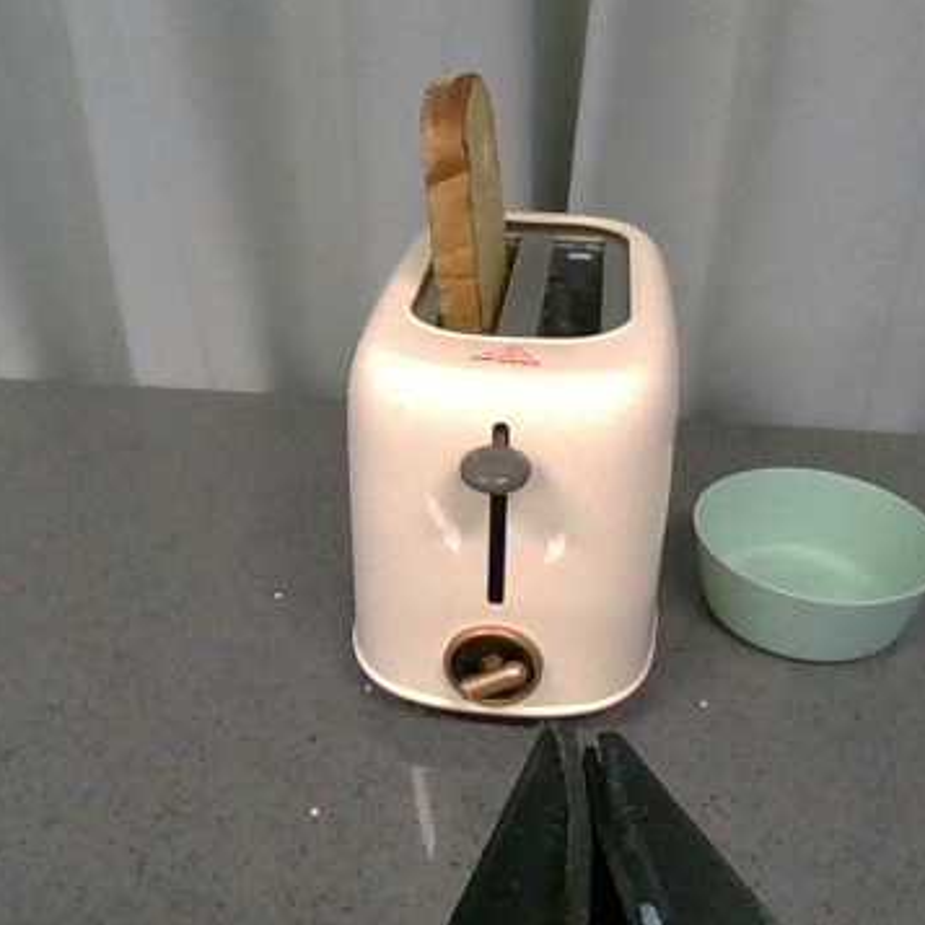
Prompt: With the mint green bowl at x=820, y=560 as reference, pick right or left: where is the cream toaster in the image?
A. left B. right
Response: A

Prompt: does moving the mint green bowl at x=820, y=560 to the cream toaster mean bringing it closer to the camera or farther from the camera?
A. farther B. closer
Response: B

Prompt: Is the gripper opening of 30 cm wide enough to fit around the cream toaster?
A. Yes B. No
Response: A

